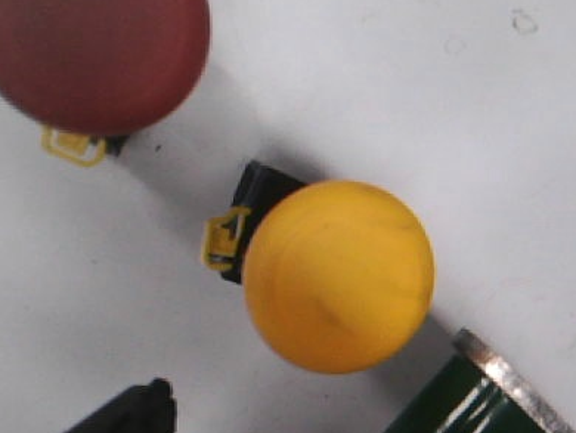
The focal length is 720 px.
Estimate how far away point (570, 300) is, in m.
0.246
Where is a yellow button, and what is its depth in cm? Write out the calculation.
Position in the image: (338, 274)
Edges: (338, 181), (338, 373)
Span in pixels = 373 - 181 = 192 px
Actual span: about 3.8 cm
Depth = focal length * actual span / span in pixels = 720 * 3.8 / 192 = 14.2 cm
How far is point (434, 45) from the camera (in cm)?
21.6
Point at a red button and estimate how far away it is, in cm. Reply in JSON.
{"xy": [89, 34], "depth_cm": 11.9}
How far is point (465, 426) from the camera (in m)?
0.162
